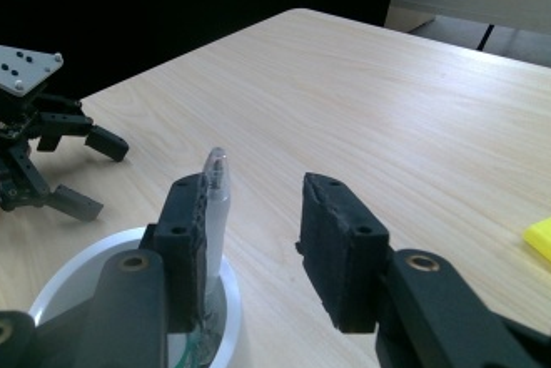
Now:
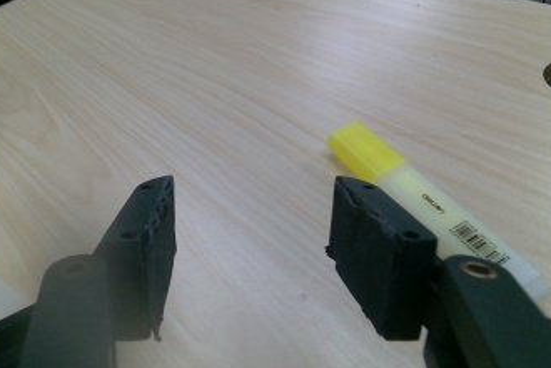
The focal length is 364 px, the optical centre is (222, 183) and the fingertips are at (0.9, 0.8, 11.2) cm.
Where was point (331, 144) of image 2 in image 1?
[527, 235]
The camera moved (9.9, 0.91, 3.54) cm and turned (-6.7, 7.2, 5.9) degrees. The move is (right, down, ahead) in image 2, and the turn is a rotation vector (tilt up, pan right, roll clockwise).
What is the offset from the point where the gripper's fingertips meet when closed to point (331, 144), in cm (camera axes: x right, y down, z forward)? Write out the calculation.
Same point in image 1: (527, 235)
Lens distortion: small
Corrected for the turn = (527, 235) rotated by (6.7, -7.2, -5.9) degrees = (456, 163)
Shift in x = 456 - 331 = 125 px
Pixels from centre = 456 - 222 = 234 px
Depth = (focal length * move right - pixels from centre * move ahead) / shift = (364 * 9.9 - 234 * 3.54) / 125 = (3603.6 - 828.36) / 125 = 2775.24 / 125 = 22.2 cm
Right of the camera = (x - centre x) * depth / focal length = (331 - 222) * 22.2 / 364 = 6.6 cm
Down from the camera = (y - centre y) * depth / focal length = (144 - 183) * 22.2 / 364 = -2.4 cm
Offset = (right, down, depth) - fingertips = (6.6, -2.4, 22.2) - (0.9, 0.8, 11.2) = (5.7, -3.2, 11.0) cm
Would the fingertips close on that exact spot? no
